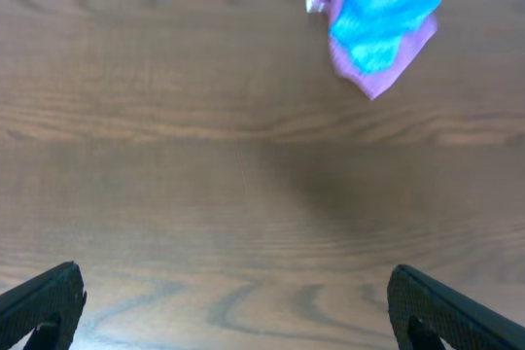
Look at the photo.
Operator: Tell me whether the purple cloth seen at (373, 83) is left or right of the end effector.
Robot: right
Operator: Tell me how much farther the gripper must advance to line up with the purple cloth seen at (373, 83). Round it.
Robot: ~39 centimeters
